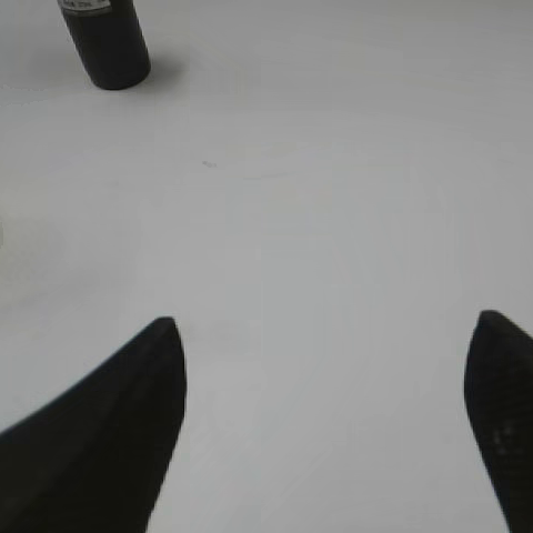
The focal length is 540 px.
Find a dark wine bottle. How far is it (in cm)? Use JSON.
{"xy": [104, 38], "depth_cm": 46.6}
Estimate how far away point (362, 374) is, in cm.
33.3
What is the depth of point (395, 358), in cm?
34.0
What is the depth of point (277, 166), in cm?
44.5
